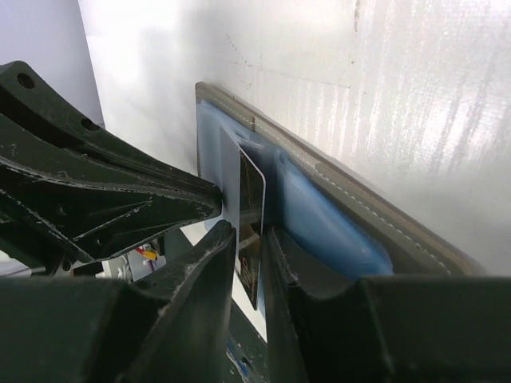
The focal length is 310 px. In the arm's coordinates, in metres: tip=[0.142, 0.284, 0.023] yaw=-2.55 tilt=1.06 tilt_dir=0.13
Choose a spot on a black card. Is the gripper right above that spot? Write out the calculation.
Black card: at (252, 203)
Spot straight below the gripper: (253, 228)
Offset right in the picture ≈ -0.001 m
Offset up in the picture ≈ 0.013 m
Picture right, in the arm's axes = (cos(yaw), sin(yaw)) = (cos(-2.55), sin(-2.55)) = (-0.830, -0.558)
Picture up, in the arm's axes = (-sin(yaw), cos(yaw)) = (0.558, -0.830)
Move = offset right * picture right + offset up * picture up = -0.001 * (-0.830, -0.558) + 0.013 * (0.558, -0.830) = (0.008, -0.010) m
New position = tip + move = (0.142, 0.284) + (0.008, -0.010) = (0.150, 0.274) m
Length of the move = sqrt(0.008^2 + (-0.010)^2) = 0.013 m
Lined up (within 0.02 m)? 0.013 < 0.02, so yes
